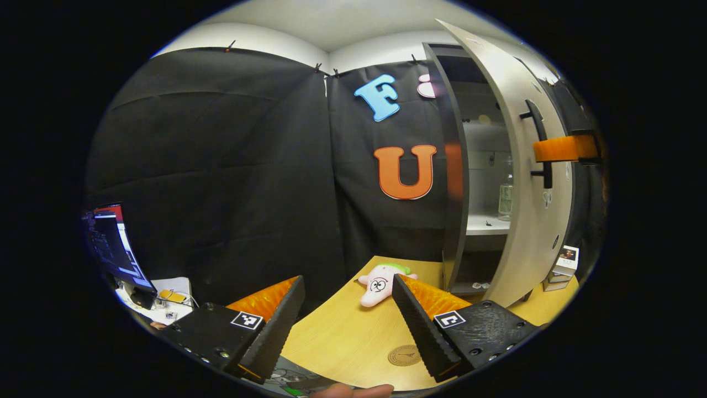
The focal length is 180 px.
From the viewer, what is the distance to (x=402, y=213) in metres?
0.840

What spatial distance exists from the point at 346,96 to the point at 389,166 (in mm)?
570

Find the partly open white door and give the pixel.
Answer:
(524, 220)

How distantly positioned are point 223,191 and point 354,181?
2.115 ft

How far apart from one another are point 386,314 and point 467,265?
0.328 metres

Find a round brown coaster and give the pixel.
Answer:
(404, 354)

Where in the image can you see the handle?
[547,176]

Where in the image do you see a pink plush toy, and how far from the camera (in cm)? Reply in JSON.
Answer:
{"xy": [378, 285], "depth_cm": 52.4}

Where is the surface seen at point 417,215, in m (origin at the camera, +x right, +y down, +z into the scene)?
(0.318, 0.082, 0.805)

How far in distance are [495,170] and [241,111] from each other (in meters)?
1.076

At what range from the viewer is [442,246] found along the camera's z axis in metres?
0.758

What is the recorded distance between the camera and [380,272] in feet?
1.871

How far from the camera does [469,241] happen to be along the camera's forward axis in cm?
54.8

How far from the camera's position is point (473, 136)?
0.501 meters

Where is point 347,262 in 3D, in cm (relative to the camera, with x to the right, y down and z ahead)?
(-2.9, 44.2, 104.9)

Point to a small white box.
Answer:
(563,266)

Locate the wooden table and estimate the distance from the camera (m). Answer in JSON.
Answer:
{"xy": [342, 331], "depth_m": 0.389}

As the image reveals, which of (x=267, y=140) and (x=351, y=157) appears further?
(x=351, y=157)

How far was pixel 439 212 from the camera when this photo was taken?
29.76 inches

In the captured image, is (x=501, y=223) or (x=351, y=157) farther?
(x=351, y=157)

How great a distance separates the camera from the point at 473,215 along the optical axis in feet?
1.492

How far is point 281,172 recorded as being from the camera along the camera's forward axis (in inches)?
30.28

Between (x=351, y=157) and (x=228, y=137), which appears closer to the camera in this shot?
(x=228, y=137)
